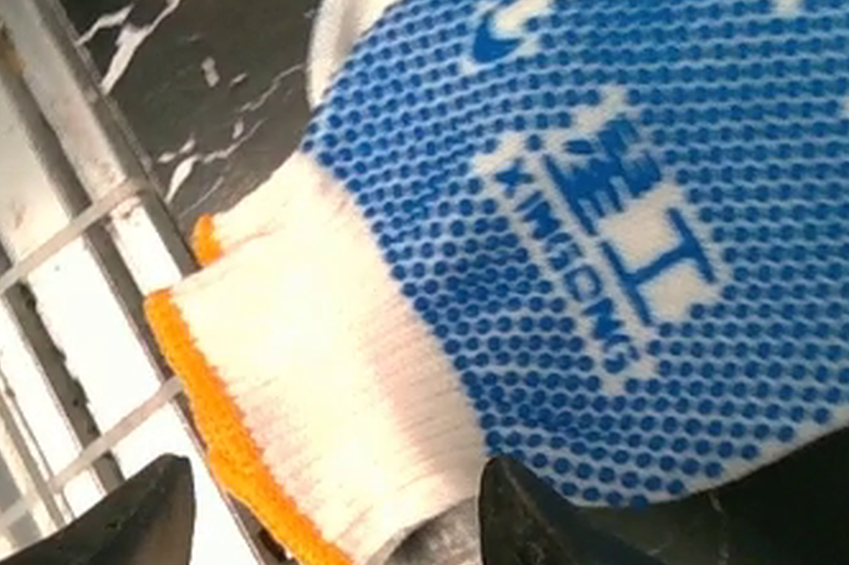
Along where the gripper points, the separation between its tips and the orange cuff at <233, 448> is 0.033 m.
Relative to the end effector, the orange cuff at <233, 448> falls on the left.
